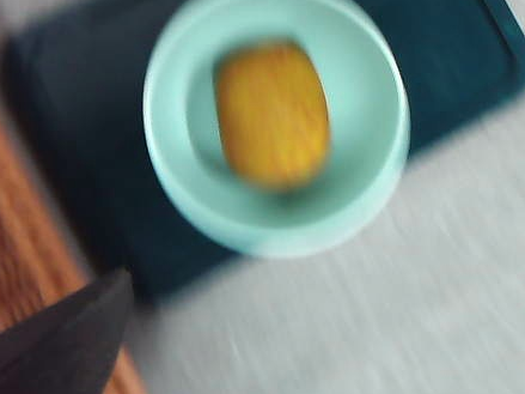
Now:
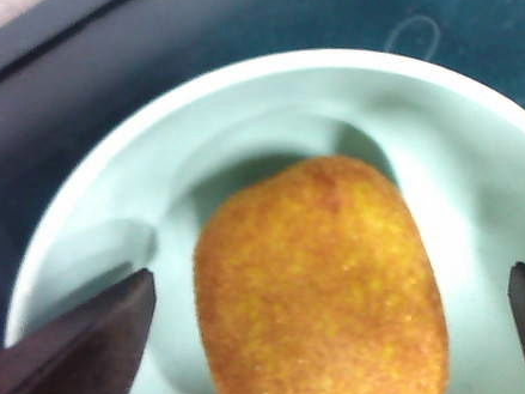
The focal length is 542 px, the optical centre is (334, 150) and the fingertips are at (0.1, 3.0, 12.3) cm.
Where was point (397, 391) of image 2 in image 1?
[307, 139]
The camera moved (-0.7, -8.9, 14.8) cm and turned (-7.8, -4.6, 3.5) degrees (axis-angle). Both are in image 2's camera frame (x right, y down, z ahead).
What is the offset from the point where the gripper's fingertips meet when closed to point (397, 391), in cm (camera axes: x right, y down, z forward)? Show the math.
In image 1: (307, 139)
Lens distortion: small
Without the rotation = (307, 139) rotated by (7.8, 4.6, -3.5) degrees = (348, 65)
Parallax in y = 65 - 391 = -326 px
Pixels from centre = 65 - 150 = -85 px
Depth = (focal length * move down - pixels from centre * move ahead) / parallax = (542 * (-8.9) - (-85) * 14.8) / (-326) = (-4823.8 - (-1258)) / (-326) = -3565.8 / (-326) = 10.9 cm
Right of the camera = (x - centre x) * depth / focal length = (397 - 334) * 10.9 / 542 = 1.3 cm
Down from the camera = (y - centre y) * depth / focal length = (391 - 150) * 10.9 / 542 = 4.8 cm
Offset = (right, down, depth) - fingertips = (1.3, 4.8, 10.9) - (0.1, 3.0, 12.3) = (1.2, 1.8, -1.4) cm
Between the fingers? maybe
